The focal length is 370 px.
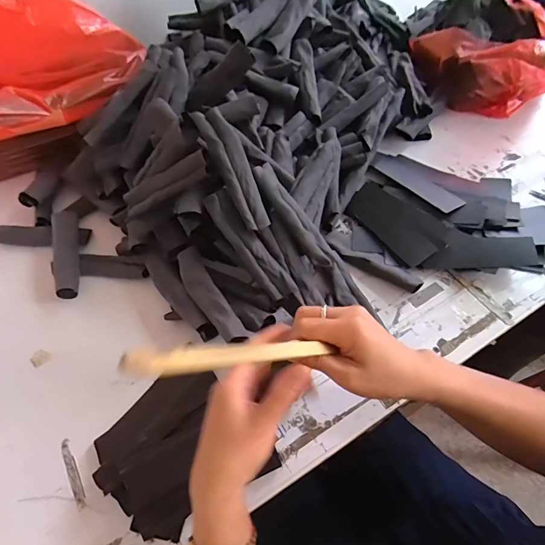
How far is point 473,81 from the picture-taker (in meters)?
0.67

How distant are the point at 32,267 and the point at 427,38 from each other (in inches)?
31.40

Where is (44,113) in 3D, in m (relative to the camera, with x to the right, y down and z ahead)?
(-0.347, -0.241, 0.592)

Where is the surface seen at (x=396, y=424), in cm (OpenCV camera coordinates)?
(19.1, 23.5, 55.5)

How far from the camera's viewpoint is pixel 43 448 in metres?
0.42

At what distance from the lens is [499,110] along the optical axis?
0.69 meters

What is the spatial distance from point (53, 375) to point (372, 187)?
0.53 m

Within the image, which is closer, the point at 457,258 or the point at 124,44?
the point at 457,258

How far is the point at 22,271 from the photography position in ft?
1.86

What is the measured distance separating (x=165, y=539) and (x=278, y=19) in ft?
2.37

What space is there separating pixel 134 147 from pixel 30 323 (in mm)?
284

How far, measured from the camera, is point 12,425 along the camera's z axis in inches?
17.32

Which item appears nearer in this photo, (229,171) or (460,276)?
(229,171)

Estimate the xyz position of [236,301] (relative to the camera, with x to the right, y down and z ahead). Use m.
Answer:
(-0.043, 0.037, 0.453)

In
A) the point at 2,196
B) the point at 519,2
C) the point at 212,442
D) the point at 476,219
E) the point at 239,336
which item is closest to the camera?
the point at 212,442

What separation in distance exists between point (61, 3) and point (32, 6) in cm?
4.7

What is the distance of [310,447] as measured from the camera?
0.40 metres

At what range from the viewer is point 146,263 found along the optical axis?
52.6cm

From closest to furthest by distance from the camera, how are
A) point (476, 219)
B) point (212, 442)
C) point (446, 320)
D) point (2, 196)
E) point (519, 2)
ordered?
point (212, 442)
point (446, 320)
point (476, 219)
point (2, 196)
point (519, 2)

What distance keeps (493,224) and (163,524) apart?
0.56m

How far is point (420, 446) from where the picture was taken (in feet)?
1.78

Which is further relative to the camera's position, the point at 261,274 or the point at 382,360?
the point at 261,274

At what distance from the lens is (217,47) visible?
61.8 cm
